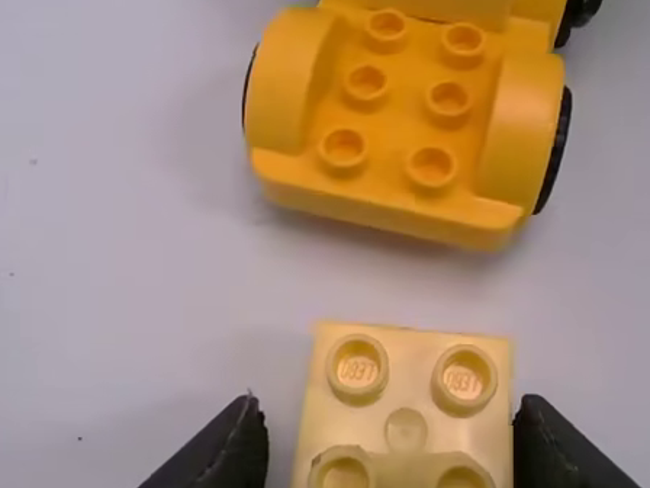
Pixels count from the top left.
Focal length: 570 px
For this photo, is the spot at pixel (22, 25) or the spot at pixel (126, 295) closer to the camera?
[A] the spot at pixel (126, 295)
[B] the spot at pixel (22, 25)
[A] the spot at pixel (126, 295)
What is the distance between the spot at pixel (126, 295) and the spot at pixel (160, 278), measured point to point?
0.7 centimeters.
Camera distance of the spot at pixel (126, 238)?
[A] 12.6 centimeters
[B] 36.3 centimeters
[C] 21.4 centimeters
[A] 12.6 centimeters
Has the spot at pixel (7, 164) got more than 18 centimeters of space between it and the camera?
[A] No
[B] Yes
[A] No
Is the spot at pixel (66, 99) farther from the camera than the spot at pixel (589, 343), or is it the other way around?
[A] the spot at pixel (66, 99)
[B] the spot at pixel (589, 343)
[A] the spot at pixel (66, 99)
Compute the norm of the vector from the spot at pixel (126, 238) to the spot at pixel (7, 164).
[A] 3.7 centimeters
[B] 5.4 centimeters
[A] 3.7 centimeters
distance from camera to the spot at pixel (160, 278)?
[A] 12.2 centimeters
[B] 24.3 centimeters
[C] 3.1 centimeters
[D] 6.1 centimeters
[A] 12.2 centimeters
